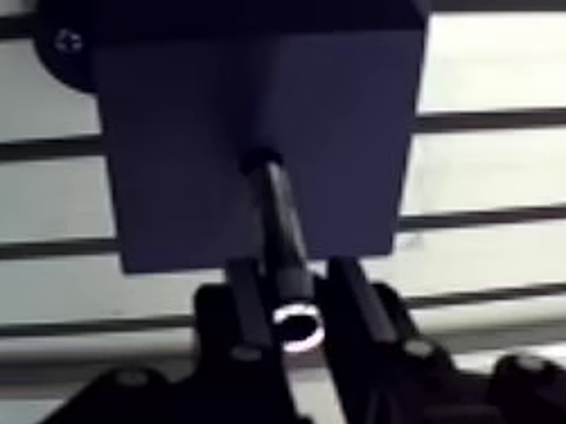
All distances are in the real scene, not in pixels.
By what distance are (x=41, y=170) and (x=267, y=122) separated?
12.2cm

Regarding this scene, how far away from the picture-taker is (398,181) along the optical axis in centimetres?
21.9

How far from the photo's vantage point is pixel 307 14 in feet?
0.622

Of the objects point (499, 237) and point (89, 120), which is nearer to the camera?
point (89, 120)

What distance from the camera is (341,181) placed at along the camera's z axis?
216 mm

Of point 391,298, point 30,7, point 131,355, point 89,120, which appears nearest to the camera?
point 391,298

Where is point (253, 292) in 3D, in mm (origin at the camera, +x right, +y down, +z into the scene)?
(-5, 15, 161)

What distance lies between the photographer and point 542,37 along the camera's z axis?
0.281m

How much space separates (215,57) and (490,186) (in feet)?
0.566

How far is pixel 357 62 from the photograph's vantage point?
192 mm

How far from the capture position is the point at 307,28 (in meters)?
0.186

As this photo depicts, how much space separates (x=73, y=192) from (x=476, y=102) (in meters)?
0.146

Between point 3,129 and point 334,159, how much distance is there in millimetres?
126

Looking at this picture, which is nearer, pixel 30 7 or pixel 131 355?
pixel 30 7

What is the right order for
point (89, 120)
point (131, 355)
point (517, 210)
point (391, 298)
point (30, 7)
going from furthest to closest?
point (131, 355), point (517, 210), point (89, 120), point (30, 7), point (391, 298)

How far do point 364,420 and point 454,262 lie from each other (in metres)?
0.214

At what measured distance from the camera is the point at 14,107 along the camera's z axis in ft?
0.893

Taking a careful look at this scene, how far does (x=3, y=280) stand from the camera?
0.331 metres

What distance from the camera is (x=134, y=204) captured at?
0.211m

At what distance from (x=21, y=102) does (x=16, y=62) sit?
17 millimetres

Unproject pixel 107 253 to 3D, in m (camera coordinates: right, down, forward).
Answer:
(-0.067, 0.016, 0.328)

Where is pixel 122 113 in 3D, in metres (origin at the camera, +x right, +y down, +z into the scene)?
(-0.036, -0.022, 0.191)

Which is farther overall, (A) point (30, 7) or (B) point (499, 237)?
(B) point (499, 237)
